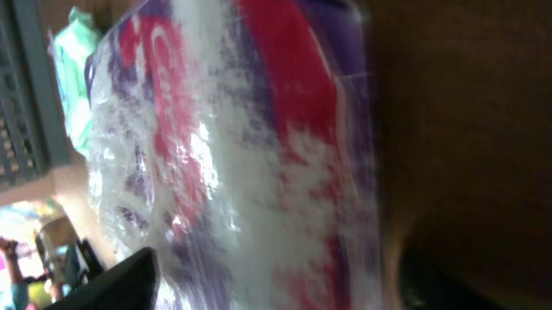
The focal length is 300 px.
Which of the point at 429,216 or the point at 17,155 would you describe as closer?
the point at 429,216

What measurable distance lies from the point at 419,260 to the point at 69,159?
0.64m

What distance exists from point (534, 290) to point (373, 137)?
0.06 m

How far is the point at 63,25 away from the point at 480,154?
46.0cm

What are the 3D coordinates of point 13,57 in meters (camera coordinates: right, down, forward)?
(-0.408, -0.152, 0.460)

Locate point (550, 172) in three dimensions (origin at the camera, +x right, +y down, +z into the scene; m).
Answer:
(0.063, 0.004, 0.068)

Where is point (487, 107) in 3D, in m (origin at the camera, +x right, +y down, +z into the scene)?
(0.052, -0.012, 0.073)

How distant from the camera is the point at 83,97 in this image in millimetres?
245

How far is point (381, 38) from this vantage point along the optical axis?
8.9cm

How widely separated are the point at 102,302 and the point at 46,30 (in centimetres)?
54.1

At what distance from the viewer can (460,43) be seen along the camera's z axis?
0.245 ft

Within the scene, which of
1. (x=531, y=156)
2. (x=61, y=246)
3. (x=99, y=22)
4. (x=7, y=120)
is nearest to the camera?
(x=531, y=156)

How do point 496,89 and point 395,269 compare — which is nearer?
point 496,89

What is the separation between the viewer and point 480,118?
7.5 centimetres

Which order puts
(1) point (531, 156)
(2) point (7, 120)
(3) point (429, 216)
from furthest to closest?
(2) point (7, 120), (3) point (429, 216), (1) point (531, 156)

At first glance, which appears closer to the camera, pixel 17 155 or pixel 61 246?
pixel 17 155

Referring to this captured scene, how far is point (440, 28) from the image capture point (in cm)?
7.7

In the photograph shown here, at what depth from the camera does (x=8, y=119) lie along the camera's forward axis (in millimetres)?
475

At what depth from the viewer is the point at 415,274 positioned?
0.265 ft

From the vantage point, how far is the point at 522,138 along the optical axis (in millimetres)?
70

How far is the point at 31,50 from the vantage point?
0.48 m

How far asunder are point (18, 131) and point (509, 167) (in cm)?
64.2
